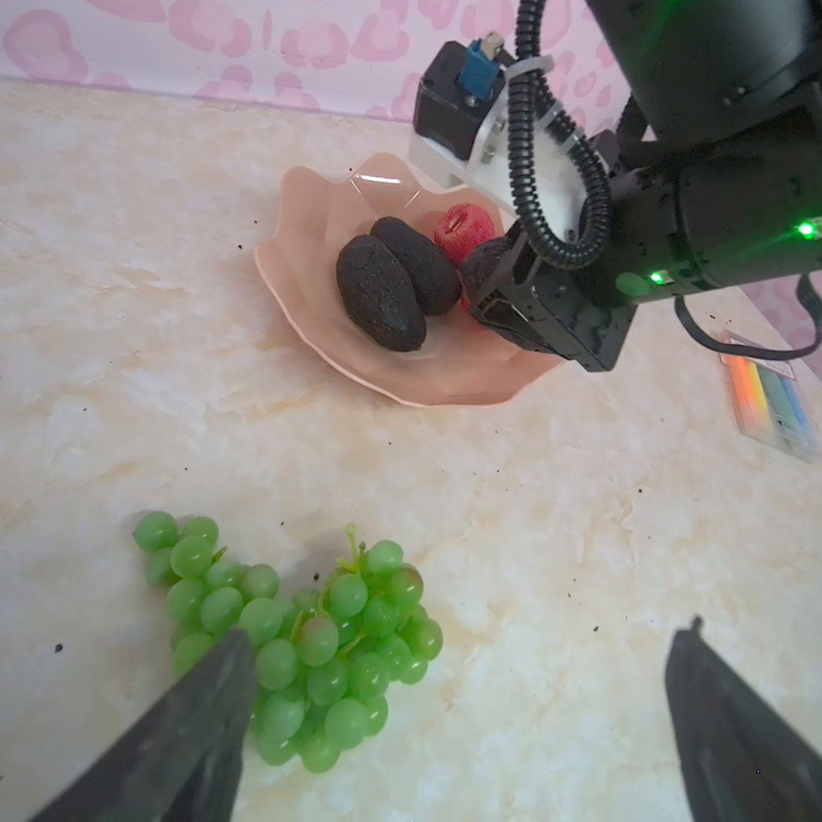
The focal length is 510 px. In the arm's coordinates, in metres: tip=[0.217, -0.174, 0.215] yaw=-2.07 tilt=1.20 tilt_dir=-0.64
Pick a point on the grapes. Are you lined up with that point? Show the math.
Grapes: pixel (308, 639)
Spot straight below the gripper: (305, 765)
Gap right in the picture: about -0.012 m
Gap up in the picture: about 0.038 m
Picture right, in the arm's axes = (cos(yaw), sin(yaw)) = (cos(-2.07), sin(-2.07)) = (-0.479, -0.878)
Picture up, in the arm's axes = (-sin(yaw), cos(yaw)) = (0.878, -0.479)
Move = gap right * picture right + gap up * picture up = -0.012 * (-0.479, -0.878) + 0.038 * (0.878, -0.479) = (0.039, -0.008) m
New position = tip + move = (0.217, -0.174) + (0.039, -0.008) = (0.256, -0.182) m
Length of the move = sqrt(0.039^2 + (-0.008)^2) = 0.040 m
Lined up (within 0.02 m)? 0.040 >= 0.02, so no
